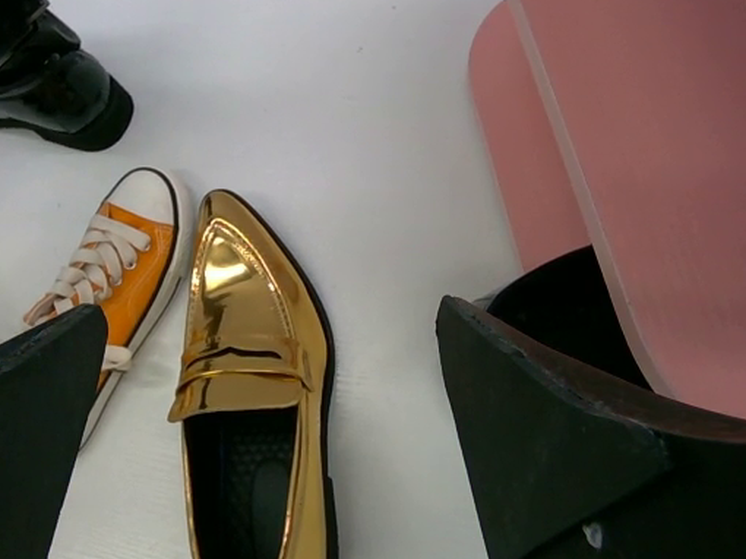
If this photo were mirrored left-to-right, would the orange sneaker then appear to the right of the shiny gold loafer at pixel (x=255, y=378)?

yes

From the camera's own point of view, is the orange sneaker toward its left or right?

left

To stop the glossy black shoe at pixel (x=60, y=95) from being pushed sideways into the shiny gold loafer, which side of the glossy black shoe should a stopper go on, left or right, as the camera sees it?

right

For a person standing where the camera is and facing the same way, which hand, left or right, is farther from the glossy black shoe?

right

